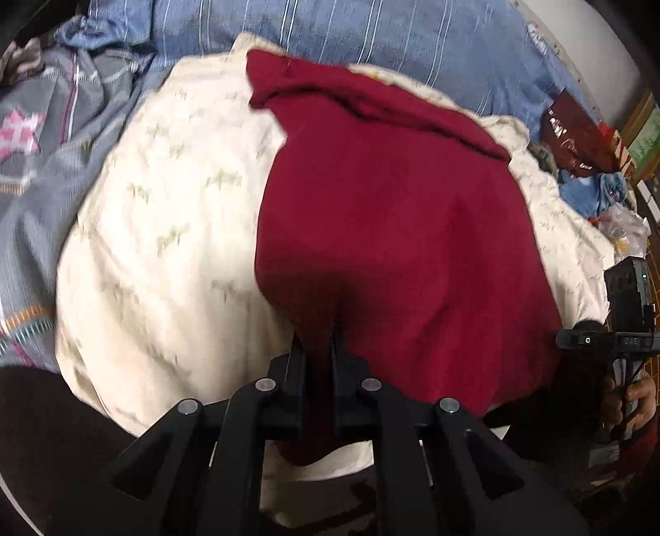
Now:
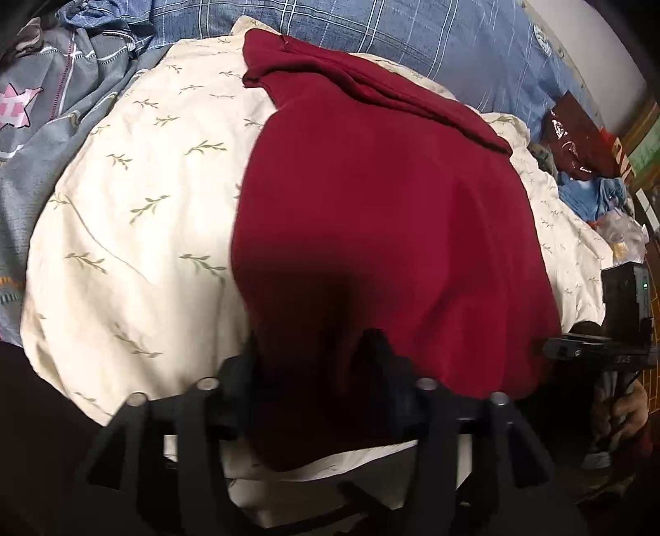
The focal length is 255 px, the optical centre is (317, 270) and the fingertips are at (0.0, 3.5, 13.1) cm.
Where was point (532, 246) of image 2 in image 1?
[531, 250]
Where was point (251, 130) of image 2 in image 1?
[262, 157]
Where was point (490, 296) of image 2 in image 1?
[488, 306]
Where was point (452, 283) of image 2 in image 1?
[450, 293]
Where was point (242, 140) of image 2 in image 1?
[255, 168]
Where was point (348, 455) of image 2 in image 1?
[362, 453]
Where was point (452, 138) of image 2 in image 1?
[450, 149]
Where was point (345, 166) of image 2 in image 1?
[352, 192]
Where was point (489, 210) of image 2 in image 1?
[488, 221]
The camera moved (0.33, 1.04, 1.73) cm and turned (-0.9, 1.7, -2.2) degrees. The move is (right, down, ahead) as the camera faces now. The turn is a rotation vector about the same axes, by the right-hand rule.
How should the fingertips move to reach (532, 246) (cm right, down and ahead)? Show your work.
Same point in image 1: (531, 250)
Lens distortion: noticeable, but triangulation still works here
Corrected for the turn = (531, 250) rotated by (0.9, -1.7, 2.2) degrees = (519, 254)
Disparity in x = 519 - 532 = -13 px
Pixels from centre = 519 - 317 = 202 px
Depth = (focal length * move right - pixels from centre * move ahead) / disparity = (255 * 0.33 - 202 * 1.73) / (-13) = (84.15 - 349.46) / (-13) = -265.31 / (-13) = 20.4 cm
Right of the camera ~ 23.6 cm
Down from the camera ~ -2.6 cm
Offset = (right, down, depth) - fingertips = (23.6, -2.6, 20.4) - (0.0, 3.5, 13.1) = (23.6, -6.1, 7.3) cm
If I closed now, would that point be between the fingertips? no
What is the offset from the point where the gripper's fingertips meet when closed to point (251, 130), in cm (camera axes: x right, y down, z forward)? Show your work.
Same point in image 1: (262, 157)
Lens distortion: too large to triangulate
Depth ~ 15.3 cm
Right of the camera ~ -4.6 cm
Down from the camera ~ -9.7 cm
Offset = (right, down, depth) - fingertips = (-4.6, -9.7, 15.3) - (0.0, 3.5, 13.1) = (-4.6, -13.2, 2.2) cm
If I closed now, would that point be between the fingertips? no
